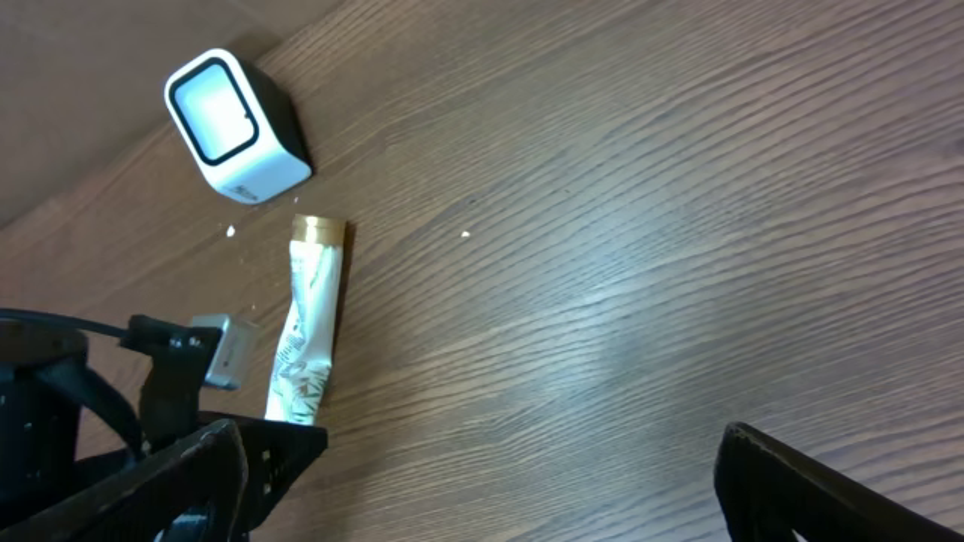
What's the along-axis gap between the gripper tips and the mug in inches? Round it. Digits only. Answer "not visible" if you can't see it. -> not visible
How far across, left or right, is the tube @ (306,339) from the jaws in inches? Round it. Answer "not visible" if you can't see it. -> 6 left
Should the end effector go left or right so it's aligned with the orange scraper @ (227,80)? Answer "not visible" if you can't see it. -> not visible
